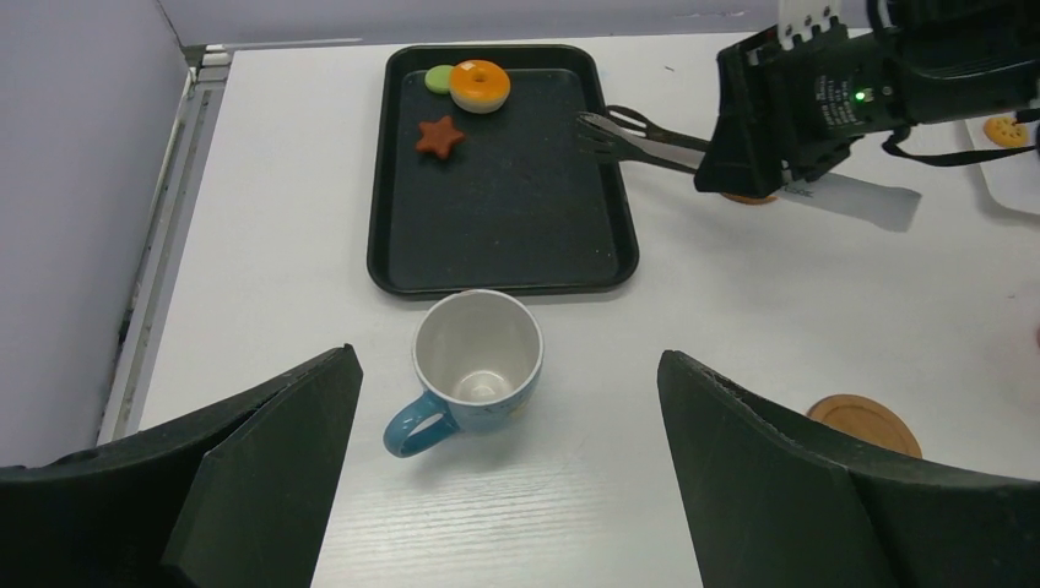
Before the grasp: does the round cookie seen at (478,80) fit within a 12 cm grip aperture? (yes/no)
Yes
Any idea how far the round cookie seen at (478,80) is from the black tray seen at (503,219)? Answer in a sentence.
The round cookie seen at (478,80) and the black tray seen at (503,219) are 17.9 cm apart.
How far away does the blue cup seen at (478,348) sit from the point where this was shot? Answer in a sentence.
Relative to the camera, the blue cup seen at (478,348) sits at a depth of 40.0 cm.
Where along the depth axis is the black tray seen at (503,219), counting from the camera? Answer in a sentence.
Looking through the camera, the black tray seen at (503,219) is about 51.6 cm away.
